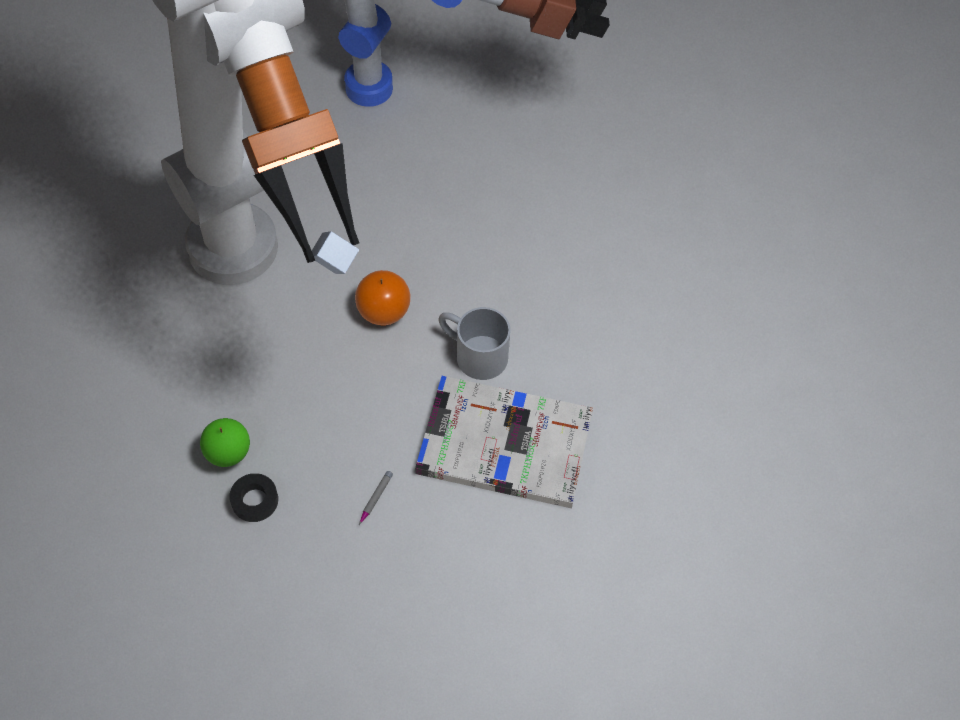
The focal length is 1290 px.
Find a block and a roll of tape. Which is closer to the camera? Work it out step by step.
Block: at (334, 252), depth ~ 145.6 cm
Roll of tape: at (258, 509), depth ~ 167.8 cm
Depths: 145.6 < 167.8
Closer: block
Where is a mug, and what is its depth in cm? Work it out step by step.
Position in the image: (480, 341)
Edges: (472, 309), (482, 379)
Apparent span = sqrt((482 - 472)**2 + (379 - 309)**2) = 71 px
Actual span ~ 9.9 cm
Depth = focal length * actual span / apparent span = 1290 * 9.9 / 71 = 179.9 cm
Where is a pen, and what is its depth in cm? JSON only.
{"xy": [376, 495], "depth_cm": 170.2}
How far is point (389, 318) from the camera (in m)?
1.808
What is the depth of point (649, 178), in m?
1.999
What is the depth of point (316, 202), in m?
1.960
